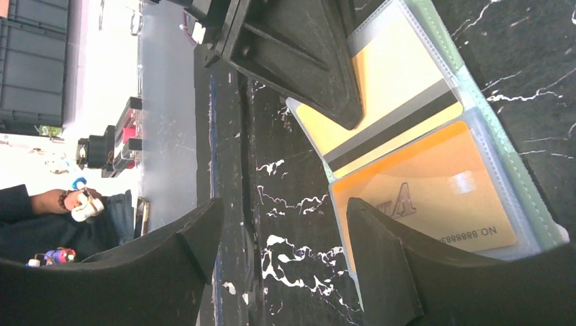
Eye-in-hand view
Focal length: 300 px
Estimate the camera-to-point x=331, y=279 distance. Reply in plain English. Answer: Along the camera's viewing axis, point x=331, y=279 is 7.9 inches out.
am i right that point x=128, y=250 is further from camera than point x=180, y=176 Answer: No.
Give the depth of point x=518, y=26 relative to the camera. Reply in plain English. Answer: Along the camera's viewing axis, point x=518, y=26 is 4.8 inches out.
